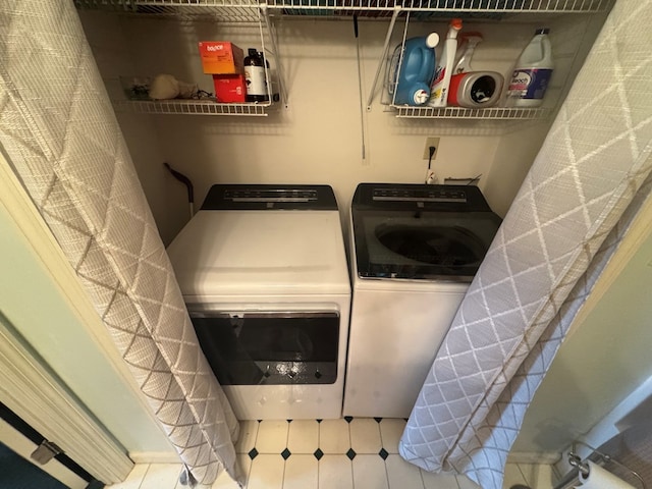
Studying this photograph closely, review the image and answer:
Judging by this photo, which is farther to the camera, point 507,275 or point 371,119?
point 371,119

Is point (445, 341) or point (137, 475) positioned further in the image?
point (137, 475)

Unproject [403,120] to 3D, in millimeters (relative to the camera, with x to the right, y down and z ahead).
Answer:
(366, -582, 1301)

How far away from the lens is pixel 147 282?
0.65 metres

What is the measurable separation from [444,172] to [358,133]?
502 millimetres

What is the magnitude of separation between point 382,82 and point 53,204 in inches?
47.5

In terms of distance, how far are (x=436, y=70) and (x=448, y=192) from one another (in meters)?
0.52

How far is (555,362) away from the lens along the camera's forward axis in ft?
3.04

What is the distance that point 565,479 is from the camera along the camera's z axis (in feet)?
3.29

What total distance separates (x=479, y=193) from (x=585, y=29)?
63 centimetres

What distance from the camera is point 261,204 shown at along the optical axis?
128 cm

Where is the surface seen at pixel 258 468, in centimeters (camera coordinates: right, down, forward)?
(-31, 102, 126)

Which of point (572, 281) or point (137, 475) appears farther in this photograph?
point (137, 475)

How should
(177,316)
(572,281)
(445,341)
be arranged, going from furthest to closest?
(445,341) > (177,316) > (572,281)

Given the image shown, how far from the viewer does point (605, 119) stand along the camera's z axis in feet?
1.68

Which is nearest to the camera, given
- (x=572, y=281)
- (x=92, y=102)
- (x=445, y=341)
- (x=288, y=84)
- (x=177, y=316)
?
(x=92, y=102)

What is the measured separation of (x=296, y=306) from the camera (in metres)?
0.90

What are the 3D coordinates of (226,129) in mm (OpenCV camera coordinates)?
(-469, -541, 1307)

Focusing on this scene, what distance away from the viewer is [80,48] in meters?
0.48

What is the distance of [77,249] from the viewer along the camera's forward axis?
21.5 inches

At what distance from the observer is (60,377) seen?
2.84ft

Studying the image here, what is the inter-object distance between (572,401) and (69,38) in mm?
1714

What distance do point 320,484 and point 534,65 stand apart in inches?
72.8
